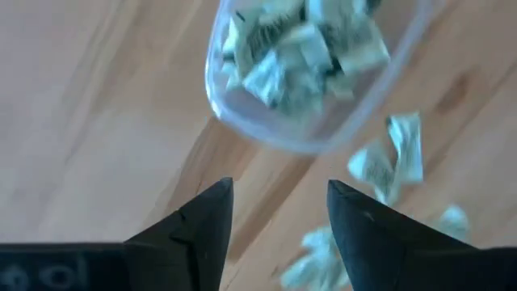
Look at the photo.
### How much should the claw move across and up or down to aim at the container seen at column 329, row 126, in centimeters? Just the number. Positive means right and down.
4.2, -0.2

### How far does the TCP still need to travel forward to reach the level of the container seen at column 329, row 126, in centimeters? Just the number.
9.8

